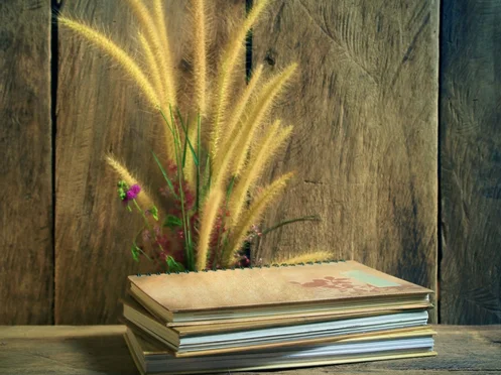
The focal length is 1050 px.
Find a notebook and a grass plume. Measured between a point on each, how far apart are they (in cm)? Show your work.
Notebook: at (279, 358), depth ≈ 74.6 cm
Grass plume: at (258, 116), depth ≈ 83.1 cm
Difference in the image plane ≈ 17.9 cm
Depth difference = 83.1 - 74.6 = 8.5 cm
Distance = sqrt(difference in the image plane^2 + depth difference^2) = sqrt(17.9^2 + 8.5^2) = 19.8 cm
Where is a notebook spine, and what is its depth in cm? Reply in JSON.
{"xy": [243, 268], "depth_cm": 82.7}
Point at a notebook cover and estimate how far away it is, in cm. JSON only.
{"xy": [273, 287], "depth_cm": 76.7}
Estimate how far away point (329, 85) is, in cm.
92.2
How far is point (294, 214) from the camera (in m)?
0.922
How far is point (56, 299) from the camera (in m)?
0.899
